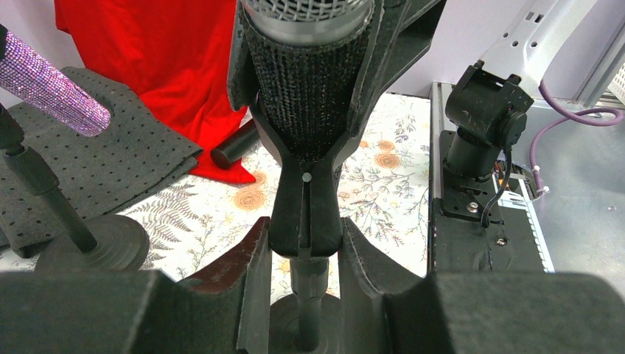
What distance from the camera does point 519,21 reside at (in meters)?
0.350

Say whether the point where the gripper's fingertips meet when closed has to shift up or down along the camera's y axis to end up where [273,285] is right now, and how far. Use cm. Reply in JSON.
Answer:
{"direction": "down", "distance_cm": 9.2}

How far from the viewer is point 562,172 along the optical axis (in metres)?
0.474

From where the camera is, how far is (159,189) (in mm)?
437

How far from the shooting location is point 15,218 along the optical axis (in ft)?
1.173

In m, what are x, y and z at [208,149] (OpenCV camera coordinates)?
(-0.165, -0.048, 0.493)

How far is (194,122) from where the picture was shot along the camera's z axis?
51.8cm

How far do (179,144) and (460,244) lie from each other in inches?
15.82

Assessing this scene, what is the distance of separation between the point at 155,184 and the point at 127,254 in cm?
12.0

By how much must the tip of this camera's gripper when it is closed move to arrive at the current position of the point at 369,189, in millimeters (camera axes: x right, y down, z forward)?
(80, -5, 297)

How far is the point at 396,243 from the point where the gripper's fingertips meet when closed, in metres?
0.256

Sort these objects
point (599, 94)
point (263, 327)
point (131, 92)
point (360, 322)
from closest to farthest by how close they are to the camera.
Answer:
point (360, 322)
point (263, 327)
point (131, 92)
point (599, 94)

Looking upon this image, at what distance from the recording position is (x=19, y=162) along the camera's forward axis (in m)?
0.256

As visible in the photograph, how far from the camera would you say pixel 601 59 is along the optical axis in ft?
1.938

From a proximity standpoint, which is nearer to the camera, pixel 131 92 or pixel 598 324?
pixel 598 324

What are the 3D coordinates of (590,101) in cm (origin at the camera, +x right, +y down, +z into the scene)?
(55.5, -15.8, 62.8)

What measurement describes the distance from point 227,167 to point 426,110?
395mm

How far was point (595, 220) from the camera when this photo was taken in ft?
1.321

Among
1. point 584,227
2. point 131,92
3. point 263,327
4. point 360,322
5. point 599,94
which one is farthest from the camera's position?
point 599,94

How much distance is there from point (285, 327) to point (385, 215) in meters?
0.193

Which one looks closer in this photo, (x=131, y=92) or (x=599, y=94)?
(x=131, y=92)

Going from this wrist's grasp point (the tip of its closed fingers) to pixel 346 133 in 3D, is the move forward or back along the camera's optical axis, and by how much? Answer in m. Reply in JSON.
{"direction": "back", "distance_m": 0.024}

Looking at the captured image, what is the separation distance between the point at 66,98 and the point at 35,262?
0.655 feet

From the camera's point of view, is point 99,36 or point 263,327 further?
point 99,36

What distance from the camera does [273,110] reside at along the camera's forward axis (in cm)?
12.0

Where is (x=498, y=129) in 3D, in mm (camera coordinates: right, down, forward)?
(216, -60, 368)

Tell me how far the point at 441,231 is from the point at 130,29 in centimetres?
58.9
